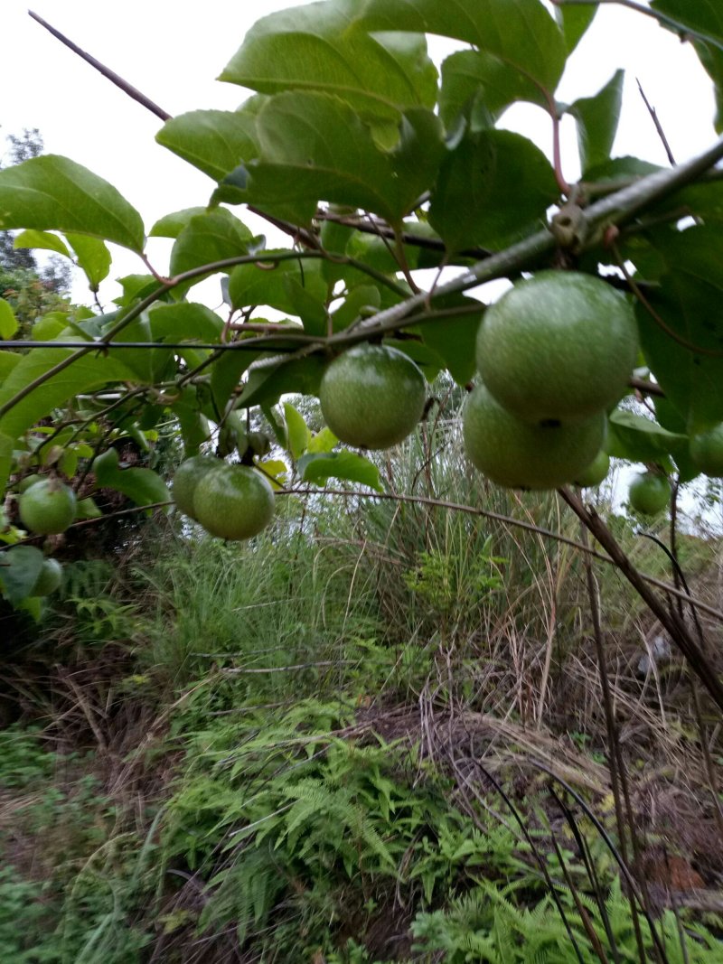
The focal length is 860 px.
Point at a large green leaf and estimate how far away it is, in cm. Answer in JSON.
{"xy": [333, 159], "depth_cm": 35.1}
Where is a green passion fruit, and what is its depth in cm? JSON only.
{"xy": [558, 346], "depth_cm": 30.8}
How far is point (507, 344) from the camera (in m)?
0.32
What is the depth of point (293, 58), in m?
0.37
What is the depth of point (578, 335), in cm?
30.9
